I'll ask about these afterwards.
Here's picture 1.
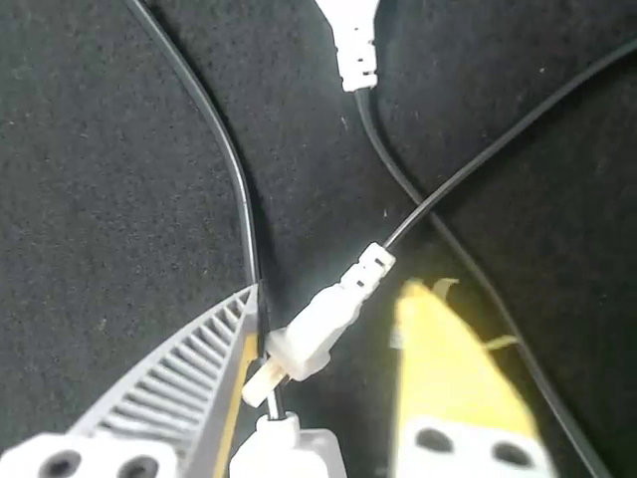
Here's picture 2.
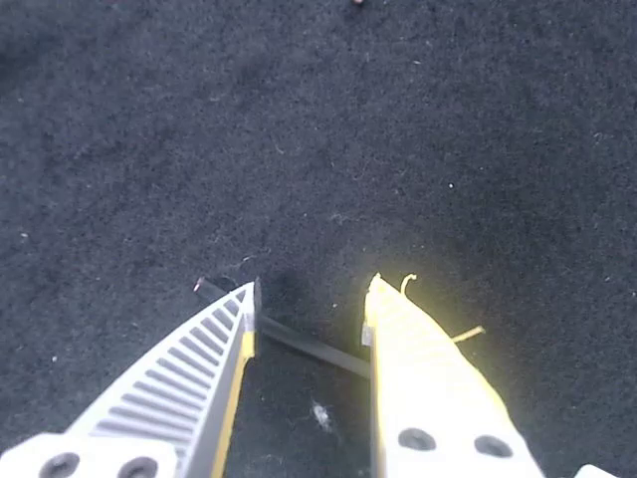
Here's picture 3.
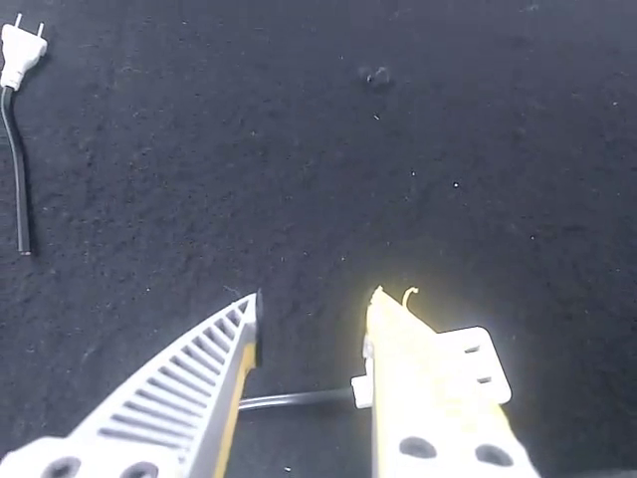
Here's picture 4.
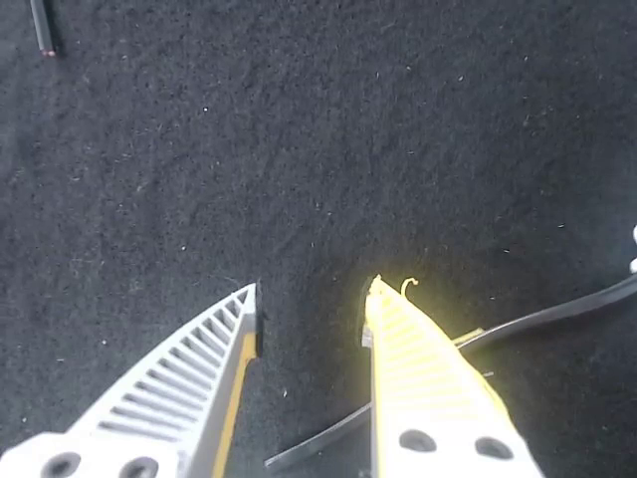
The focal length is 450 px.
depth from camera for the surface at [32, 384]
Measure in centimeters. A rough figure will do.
16
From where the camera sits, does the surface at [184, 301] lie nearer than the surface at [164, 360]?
no
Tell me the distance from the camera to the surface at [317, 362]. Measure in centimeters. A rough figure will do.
15
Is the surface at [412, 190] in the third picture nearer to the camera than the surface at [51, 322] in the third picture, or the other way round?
surface at [51, 322] in the third picture
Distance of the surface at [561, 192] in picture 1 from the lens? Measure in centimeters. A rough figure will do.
11
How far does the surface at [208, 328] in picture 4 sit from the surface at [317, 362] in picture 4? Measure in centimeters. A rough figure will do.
6
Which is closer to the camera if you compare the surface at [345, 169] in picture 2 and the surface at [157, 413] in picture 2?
surface at [157, 413] in picture 2
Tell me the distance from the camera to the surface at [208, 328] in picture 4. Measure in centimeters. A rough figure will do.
10
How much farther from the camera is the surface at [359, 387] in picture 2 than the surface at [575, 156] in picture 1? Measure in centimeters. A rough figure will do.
3
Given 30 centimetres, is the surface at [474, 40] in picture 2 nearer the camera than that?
yes
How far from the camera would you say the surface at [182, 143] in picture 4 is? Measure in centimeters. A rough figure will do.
16
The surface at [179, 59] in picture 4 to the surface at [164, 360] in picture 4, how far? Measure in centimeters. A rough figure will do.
12
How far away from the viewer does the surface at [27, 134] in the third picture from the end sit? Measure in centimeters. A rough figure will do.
12
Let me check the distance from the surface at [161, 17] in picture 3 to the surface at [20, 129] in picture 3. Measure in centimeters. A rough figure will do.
13
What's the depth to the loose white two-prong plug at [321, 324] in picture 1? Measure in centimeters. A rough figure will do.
11
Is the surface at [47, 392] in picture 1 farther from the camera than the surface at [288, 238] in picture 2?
yes
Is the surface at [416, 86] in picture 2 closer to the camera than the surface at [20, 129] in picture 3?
yes
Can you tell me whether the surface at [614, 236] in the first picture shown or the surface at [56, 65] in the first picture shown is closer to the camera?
surface at [614, 236] in the first picture shown
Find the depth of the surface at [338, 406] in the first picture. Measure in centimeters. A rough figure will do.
13
